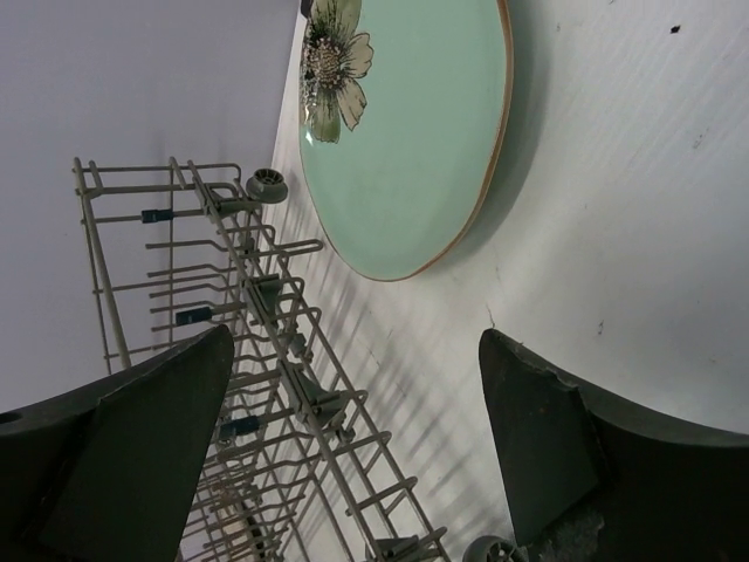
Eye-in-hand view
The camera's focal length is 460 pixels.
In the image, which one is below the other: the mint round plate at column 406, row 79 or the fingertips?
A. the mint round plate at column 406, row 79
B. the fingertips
B.
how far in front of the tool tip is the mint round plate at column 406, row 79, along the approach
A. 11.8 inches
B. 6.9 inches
B.
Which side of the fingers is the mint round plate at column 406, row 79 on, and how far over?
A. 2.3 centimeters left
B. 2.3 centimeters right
B.
